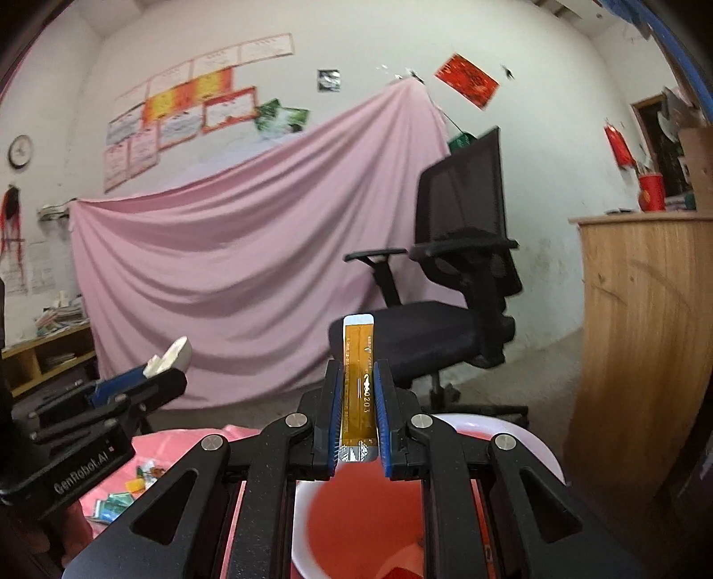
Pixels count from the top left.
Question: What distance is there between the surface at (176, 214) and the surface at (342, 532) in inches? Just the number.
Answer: 47.3

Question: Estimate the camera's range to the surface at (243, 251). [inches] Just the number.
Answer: 40.2

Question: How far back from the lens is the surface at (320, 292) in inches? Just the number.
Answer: 42.1

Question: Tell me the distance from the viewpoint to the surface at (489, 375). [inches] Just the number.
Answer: 48.1

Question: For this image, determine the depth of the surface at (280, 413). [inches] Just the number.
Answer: 46.0

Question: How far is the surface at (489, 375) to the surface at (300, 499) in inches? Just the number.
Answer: 49.3

